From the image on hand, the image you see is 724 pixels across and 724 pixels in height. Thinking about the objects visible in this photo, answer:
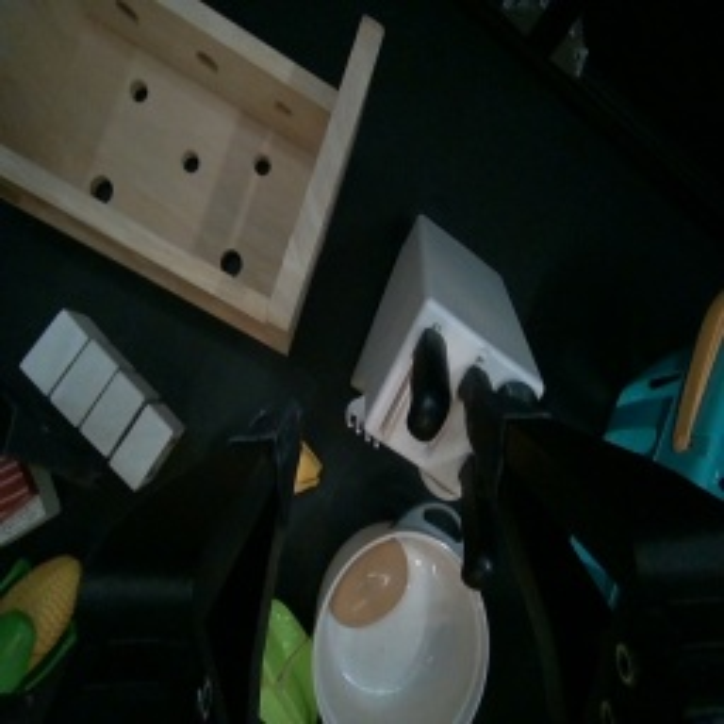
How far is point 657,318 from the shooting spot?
38.4cm

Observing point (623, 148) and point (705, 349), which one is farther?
point (623, 148)

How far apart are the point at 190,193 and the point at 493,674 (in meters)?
0.352

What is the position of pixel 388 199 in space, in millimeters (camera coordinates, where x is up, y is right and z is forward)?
(94, 19, 349)

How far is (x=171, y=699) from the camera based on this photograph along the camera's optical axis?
0.065m

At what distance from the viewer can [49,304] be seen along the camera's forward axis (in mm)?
305

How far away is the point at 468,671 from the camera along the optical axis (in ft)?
0.995

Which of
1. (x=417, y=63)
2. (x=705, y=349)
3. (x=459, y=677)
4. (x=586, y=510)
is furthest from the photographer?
(x=417, y=63)

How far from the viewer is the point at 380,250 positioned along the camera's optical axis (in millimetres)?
346

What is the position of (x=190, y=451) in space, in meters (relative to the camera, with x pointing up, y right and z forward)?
(-0.049, -0.124, 0.316)

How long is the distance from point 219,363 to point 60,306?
111 mm

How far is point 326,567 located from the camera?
327 mm

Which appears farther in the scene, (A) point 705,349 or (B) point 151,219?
(B) point 151,219

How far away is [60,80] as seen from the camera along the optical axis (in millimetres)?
297

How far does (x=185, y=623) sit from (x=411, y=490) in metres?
0.281

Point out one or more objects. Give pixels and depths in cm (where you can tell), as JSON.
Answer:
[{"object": "wooden rack", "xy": [199, 156], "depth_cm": 31.7}, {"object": "white knife block", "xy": [439, 354]}, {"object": "green vegetable", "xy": [284, 674], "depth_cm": 28.9}, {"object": "black cleaver handle", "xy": [428, 388]}, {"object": "teal basket", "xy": [694, 397], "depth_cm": 25.4}, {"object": "desk", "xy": [538, 171], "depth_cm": 37.2}]

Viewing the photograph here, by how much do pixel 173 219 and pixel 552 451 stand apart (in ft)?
0.956

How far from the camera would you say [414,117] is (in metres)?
0.356
